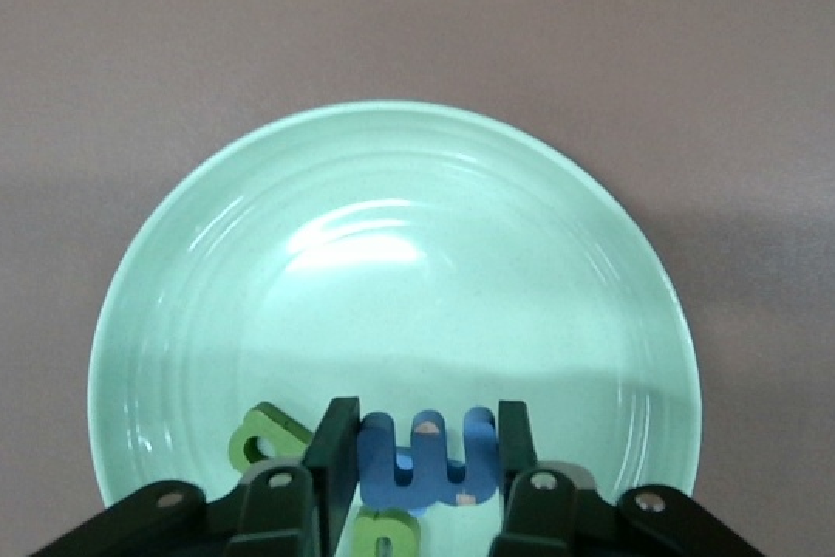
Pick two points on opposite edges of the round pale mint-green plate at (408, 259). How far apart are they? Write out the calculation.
Physical span ≈ 18.4 cm
Edges: (106, 302), (676, 297)
Apparent span = √((676 - 106)² + (302 - 297)²) = 570 px
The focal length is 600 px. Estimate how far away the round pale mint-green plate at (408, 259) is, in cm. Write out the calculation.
Depth = focal length · physical span / apparent span = 600 · 18.4 / 570 = 19.4 cm
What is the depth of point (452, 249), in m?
0.212
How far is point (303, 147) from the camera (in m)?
0.201
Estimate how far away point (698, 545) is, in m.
0.097
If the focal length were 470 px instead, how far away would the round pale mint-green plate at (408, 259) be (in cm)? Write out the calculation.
Depth = focal length · physical span / apparent span = 470 · 18.4 / 570 = 15.2 cm
